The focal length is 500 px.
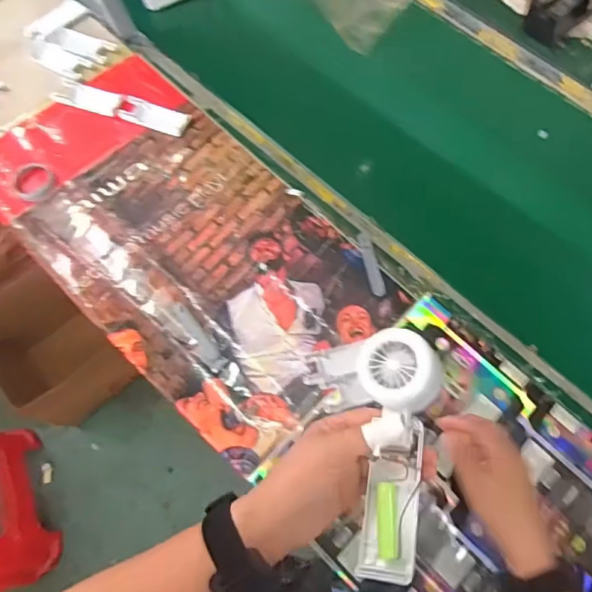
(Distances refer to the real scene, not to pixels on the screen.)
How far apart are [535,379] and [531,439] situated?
0.08 m

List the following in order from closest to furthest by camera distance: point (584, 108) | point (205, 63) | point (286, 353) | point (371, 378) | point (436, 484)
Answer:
point (371, 378), point (436, 484), point (286, 353), point (584, 108), point (205, 63)

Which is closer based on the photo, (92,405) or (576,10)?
(576,10)

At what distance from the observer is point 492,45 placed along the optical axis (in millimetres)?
815

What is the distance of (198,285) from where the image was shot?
2.310 ft

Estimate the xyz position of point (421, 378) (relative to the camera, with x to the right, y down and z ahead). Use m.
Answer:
(0.091, 0.059, 0.347)

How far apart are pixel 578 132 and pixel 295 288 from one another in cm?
51.3

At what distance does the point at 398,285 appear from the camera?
657mm

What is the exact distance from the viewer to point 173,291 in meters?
0.71

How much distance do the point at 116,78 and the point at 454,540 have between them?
834 mm

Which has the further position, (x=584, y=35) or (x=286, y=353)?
(x=584, y=35)

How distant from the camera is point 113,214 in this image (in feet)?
2.52

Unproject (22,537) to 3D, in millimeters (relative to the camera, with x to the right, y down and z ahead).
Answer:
(-571, 517, 1200)

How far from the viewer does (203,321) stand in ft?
2.25

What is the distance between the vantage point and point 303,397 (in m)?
0.62

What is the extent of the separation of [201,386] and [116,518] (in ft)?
3.04

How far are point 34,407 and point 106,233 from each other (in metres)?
0.71

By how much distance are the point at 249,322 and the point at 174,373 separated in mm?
111

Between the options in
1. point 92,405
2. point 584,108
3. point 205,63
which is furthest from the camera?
point 92,405

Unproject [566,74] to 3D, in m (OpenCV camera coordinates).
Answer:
(0.449, -0.370, 0.751)

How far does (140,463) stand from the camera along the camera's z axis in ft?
4.55

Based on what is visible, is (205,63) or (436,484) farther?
(205,63)

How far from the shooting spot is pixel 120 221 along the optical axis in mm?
755
